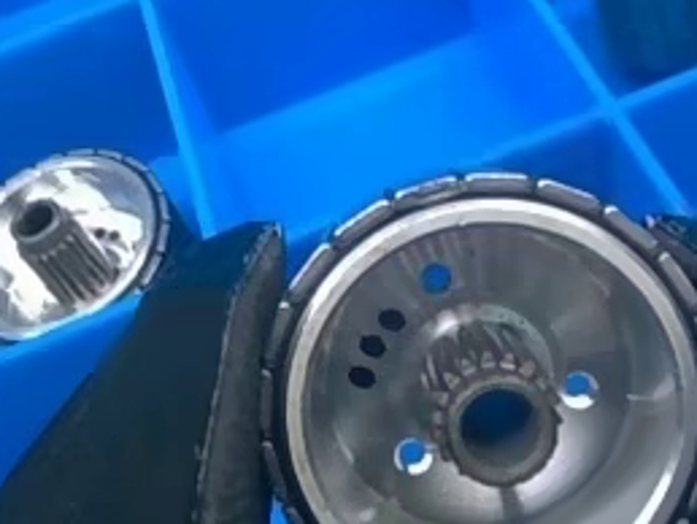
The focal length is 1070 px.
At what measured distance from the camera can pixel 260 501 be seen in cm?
8.9

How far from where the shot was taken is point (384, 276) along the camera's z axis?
94mm

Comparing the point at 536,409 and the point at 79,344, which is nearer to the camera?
the point at 536,409

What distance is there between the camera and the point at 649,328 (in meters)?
0.089

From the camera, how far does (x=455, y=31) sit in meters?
0.182

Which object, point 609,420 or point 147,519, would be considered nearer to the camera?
point 147,519

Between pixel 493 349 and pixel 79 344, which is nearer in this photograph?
pixel 493 349

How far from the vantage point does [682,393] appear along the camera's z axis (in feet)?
0.289

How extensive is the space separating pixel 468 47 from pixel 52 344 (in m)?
0.091

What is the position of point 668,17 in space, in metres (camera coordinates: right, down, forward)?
(0.048, -0.037, 0.155)

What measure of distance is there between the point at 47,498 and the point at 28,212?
88 millimetres

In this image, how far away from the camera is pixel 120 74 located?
0.551 ft

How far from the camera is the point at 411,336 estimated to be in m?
0.094

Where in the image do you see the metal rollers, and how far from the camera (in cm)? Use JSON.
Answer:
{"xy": [490, 409], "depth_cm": 9.2}

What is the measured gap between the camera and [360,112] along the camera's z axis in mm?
180

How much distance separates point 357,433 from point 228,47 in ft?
0.306

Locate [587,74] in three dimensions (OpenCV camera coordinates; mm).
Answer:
(30, -24, 130)
